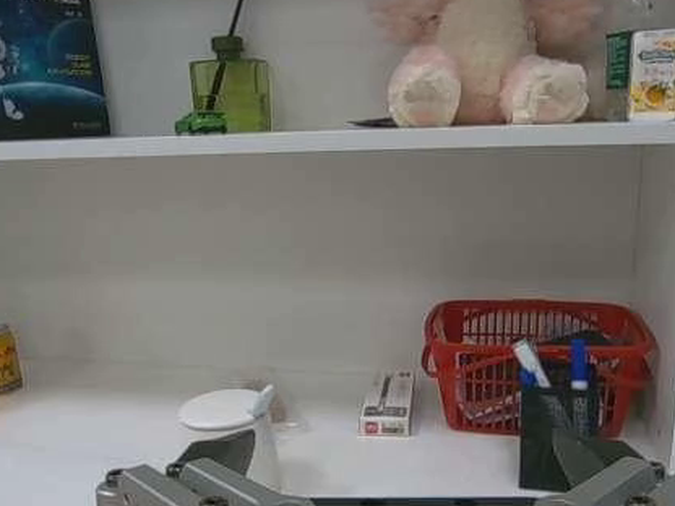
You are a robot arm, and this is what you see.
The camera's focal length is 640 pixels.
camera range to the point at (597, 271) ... 802 mm
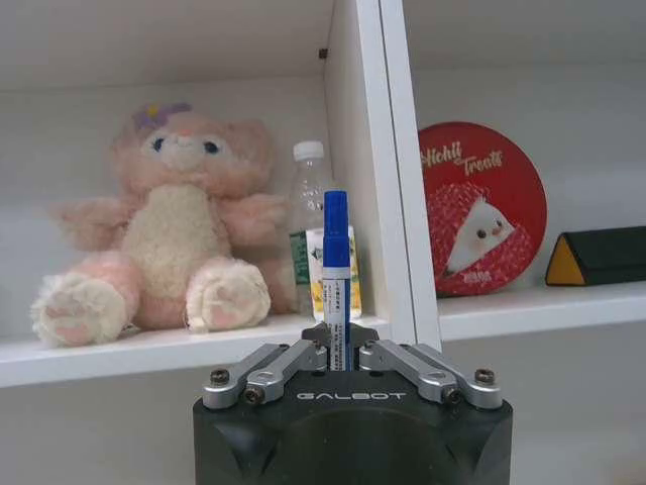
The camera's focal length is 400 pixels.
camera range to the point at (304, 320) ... 359 mm
